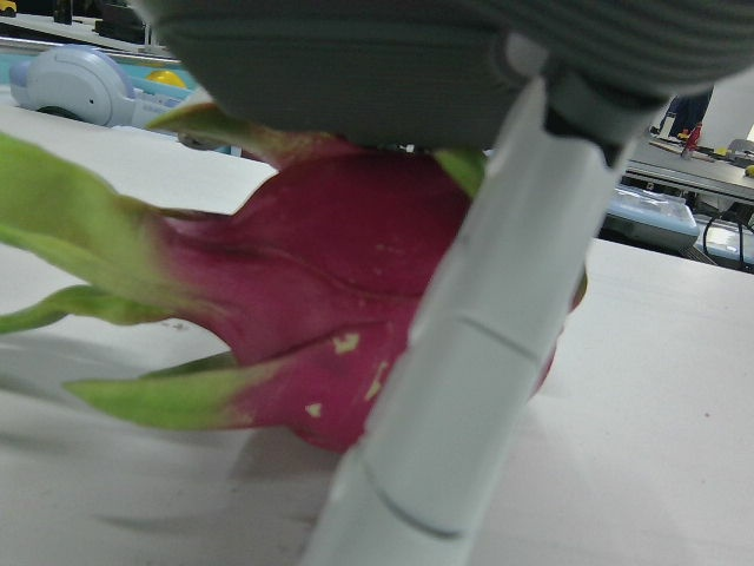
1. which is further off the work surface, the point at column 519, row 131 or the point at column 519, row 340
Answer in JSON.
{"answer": "point at column 519, row 131"}
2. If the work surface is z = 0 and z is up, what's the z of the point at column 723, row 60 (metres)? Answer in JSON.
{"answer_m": 0.133}
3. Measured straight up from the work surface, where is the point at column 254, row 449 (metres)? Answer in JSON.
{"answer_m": 0.000}
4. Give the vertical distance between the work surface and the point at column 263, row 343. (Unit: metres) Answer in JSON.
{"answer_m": 0.052}
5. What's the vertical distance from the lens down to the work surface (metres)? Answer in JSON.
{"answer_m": 0.127}
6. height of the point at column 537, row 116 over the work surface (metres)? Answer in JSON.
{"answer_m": 0.122}
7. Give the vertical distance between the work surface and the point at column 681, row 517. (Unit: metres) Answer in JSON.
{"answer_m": 0.000}
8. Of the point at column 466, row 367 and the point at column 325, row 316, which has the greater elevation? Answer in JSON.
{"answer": "point at column 466, row 367"}
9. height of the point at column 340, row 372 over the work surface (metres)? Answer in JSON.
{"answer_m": 0.050}
